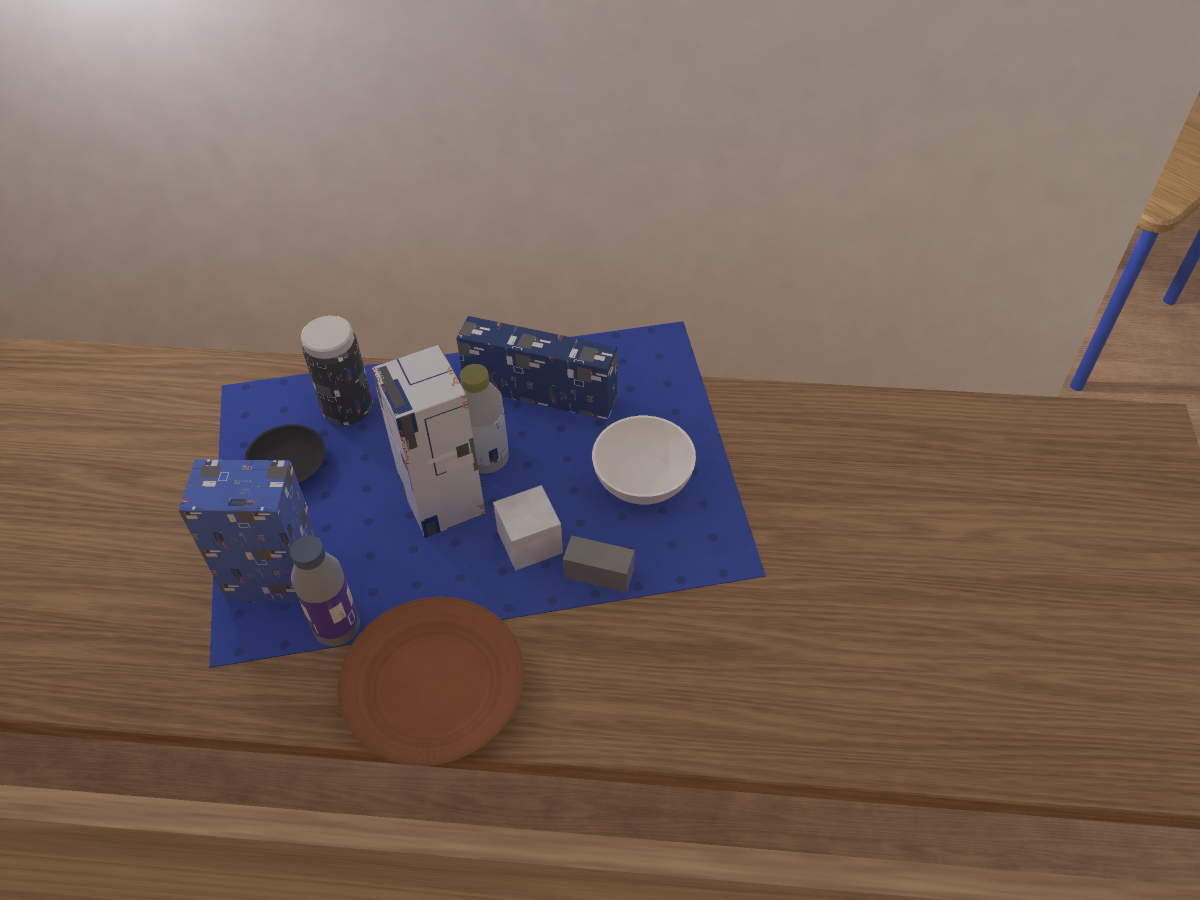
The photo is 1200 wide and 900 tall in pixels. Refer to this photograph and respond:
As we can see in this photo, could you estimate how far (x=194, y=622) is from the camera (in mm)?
1152

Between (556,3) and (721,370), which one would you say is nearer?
(556,3)

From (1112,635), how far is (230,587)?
0.90 m

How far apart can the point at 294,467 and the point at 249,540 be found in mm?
210

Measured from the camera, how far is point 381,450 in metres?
1.29

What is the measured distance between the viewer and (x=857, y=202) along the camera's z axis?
153.5 centimetres

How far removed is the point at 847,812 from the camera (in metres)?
1.80

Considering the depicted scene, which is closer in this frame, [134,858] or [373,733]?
[134,858]

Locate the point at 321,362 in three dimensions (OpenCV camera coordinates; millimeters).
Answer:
(-308, -97, 1226)

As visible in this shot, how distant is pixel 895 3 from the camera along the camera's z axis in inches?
51.45

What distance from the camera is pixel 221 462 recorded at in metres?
1.07

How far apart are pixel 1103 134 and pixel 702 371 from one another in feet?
2.25

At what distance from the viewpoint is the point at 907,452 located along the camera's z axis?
1280 mm

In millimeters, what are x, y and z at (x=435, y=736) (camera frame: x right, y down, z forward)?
(-157, 274, 1062)

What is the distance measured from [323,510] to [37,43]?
2.522 ft

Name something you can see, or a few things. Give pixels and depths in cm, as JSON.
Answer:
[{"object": "bottle", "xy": [323, 592], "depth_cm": 105.5}, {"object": "plate", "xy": [430, 681], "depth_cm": 110.0}]

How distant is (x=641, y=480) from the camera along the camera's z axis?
1253 mm

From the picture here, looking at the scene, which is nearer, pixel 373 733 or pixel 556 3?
pixel 373 733
